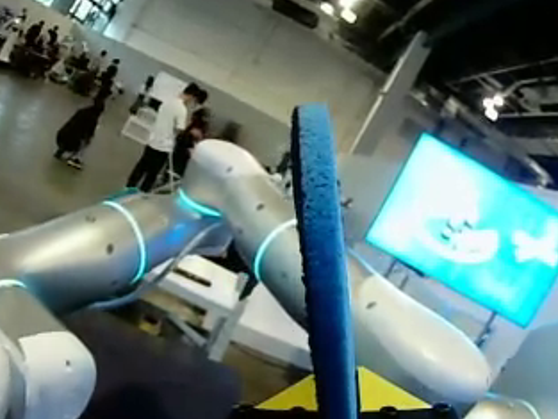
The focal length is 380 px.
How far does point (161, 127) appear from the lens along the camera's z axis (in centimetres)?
419.5

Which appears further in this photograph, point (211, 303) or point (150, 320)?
point (150, 320)

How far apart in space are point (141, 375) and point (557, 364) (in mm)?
867

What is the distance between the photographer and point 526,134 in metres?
6.385

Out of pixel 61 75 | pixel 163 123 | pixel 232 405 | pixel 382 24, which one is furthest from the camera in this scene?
pixel 61 75

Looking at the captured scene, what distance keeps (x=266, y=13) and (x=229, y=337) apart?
7994mm

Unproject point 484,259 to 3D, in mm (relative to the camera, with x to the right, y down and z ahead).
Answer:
(1038, 254, 1709)

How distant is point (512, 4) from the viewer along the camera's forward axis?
13.227 ft

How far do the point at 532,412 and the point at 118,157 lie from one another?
20.341 ft

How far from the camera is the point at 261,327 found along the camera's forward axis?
9.186 ft

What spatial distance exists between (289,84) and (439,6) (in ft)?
12.132

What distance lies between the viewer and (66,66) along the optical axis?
7360mm

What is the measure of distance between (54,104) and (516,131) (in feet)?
30.809

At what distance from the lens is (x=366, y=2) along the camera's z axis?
635.4 centimetres

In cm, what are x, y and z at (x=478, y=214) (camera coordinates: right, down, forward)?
(99.9, 2.1, 171.2)

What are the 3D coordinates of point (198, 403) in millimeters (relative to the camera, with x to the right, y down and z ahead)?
(-216, 471, 833)

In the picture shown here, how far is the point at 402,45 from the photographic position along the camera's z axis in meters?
6.979

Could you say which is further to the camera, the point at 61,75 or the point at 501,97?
the point at 61,75

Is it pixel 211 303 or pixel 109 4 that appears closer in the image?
pixel 211 303

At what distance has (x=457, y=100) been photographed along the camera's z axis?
720.8 cm

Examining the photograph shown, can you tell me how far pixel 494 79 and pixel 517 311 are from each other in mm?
5931

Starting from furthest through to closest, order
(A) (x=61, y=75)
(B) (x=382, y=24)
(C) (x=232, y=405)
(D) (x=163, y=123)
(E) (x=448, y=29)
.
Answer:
(A) (x=61, y=75), (B) (x=382, y=24), (E) (x=448, y=29), (D) (x=163, y=123), (C) (x=232, y=405)

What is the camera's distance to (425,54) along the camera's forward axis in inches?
252.27
